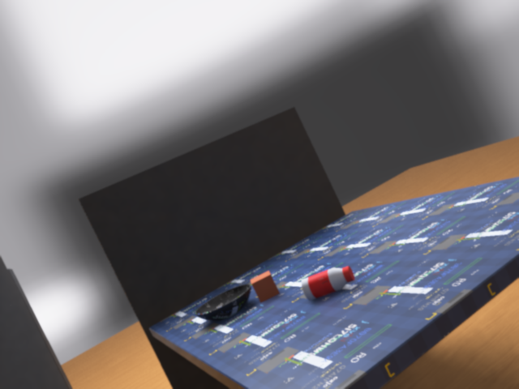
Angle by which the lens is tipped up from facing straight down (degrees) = 88
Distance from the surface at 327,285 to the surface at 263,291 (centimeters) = 24.0
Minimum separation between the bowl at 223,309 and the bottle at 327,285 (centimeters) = 20.0
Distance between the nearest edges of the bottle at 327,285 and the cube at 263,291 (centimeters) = 15.8
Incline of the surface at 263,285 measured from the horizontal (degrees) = 90
